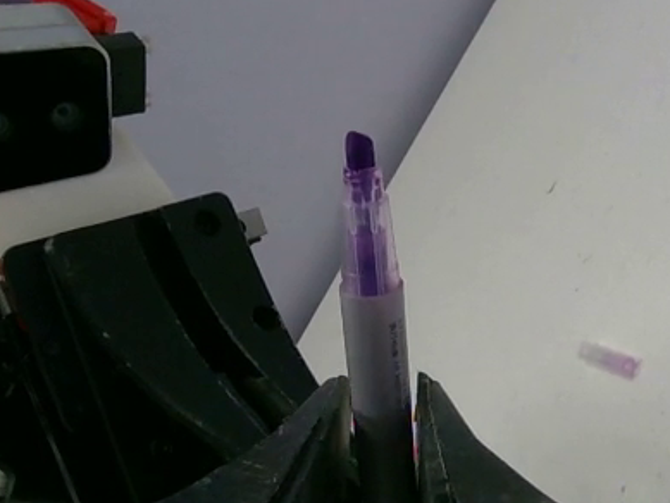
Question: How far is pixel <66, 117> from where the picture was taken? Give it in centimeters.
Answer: 19.4 centimeters

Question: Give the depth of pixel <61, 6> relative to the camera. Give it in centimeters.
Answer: 19.3 centimeters

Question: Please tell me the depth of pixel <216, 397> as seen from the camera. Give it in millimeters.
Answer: 164 millimeters

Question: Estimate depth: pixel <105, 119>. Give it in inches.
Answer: 7.9 inches

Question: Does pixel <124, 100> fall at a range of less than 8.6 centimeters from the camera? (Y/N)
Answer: N

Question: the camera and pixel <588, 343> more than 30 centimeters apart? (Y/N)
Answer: Y

